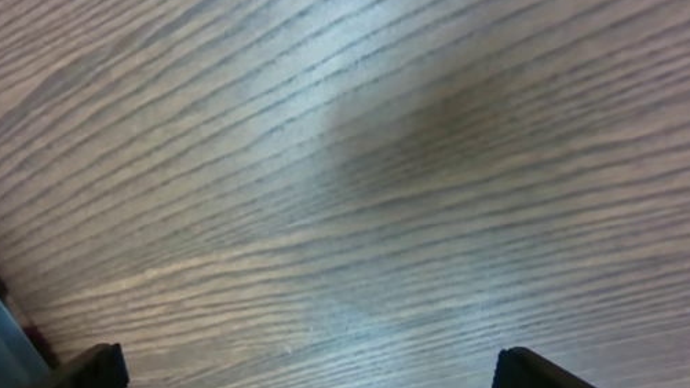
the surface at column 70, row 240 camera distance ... 25.4 centimeters
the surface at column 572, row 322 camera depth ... 23.7 centimeters
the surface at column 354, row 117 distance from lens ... 21.6 centimeters
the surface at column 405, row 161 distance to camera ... 22.0 centimeters
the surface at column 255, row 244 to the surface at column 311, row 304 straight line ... 4.7 centimeters
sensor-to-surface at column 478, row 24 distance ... 19.8 centimeters
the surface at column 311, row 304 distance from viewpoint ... 25.0 centimeters
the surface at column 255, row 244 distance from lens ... 24.2 centimeters
